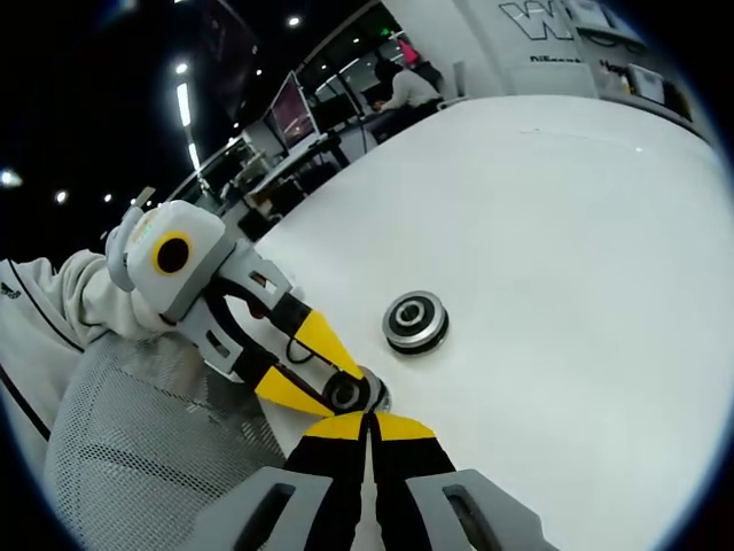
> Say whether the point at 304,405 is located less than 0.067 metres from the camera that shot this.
no
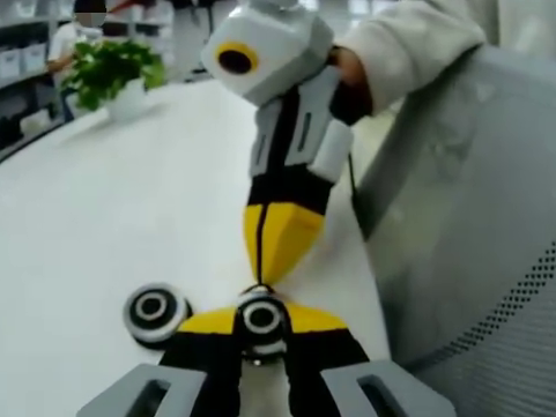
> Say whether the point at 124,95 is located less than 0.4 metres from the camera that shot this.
no
